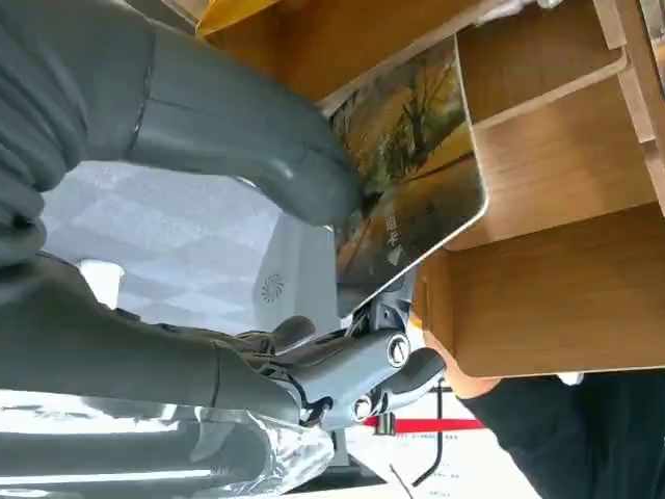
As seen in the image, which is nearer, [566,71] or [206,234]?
[566,71]

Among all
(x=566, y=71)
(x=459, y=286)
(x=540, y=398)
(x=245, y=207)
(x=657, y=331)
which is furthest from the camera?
(x=245, y=207)

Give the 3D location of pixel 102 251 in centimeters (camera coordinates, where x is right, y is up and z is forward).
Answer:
(-132.7, -1.0, 264.7)

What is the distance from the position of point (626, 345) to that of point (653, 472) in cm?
56.6

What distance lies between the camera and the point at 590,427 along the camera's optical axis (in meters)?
0.584

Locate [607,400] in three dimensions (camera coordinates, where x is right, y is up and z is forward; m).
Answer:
(0.376, -0.207, 0.592)

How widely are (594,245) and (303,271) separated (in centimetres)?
115.3

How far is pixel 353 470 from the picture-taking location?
121.6 cm

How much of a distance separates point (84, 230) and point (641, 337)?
260.5 centimetres

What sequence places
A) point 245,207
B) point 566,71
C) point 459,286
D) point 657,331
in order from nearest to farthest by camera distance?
point 566,71
point 657,331
point 459,286
point 245,207

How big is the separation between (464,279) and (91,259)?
117.41 inches

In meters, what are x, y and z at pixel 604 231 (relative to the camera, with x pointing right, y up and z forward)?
(0.110, 0.007, 0.175)

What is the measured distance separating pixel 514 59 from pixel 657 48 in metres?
0.055

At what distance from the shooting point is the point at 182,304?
3641 mm

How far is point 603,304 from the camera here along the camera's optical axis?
166 millimetres

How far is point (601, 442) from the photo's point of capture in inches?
22.70

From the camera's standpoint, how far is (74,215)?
7.227ft

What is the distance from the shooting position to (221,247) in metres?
2.504

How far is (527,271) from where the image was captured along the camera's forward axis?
0.190 m

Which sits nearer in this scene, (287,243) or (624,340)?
(624,340)

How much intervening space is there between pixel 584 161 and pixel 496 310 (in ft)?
0.231

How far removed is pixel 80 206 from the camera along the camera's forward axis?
210.3 centimetres

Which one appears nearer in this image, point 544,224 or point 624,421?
point 544,224
